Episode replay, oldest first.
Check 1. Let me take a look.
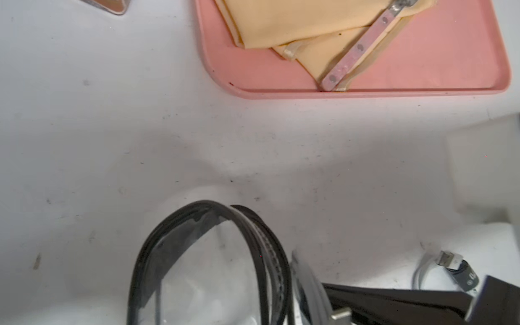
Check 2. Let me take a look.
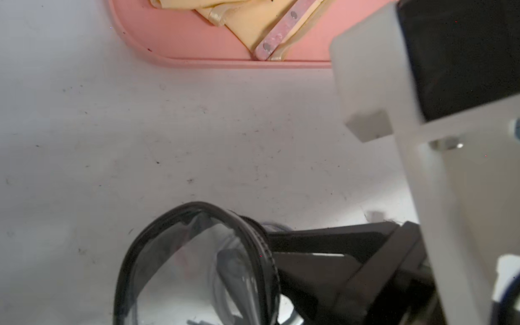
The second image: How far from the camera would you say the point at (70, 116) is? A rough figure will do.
165 mm
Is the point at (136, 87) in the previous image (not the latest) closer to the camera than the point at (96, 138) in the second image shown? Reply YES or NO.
NO
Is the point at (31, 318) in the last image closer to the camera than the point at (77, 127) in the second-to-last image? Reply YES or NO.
YES
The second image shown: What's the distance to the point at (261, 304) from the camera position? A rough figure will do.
90 mm
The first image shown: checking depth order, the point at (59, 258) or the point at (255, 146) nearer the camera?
The point at (59, 258)
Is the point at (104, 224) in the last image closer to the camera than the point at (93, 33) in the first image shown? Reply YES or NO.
YES
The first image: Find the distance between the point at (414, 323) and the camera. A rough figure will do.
108 mm
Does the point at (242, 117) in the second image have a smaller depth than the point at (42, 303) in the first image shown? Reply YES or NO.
NO
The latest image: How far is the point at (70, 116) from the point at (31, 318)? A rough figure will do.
101 mm
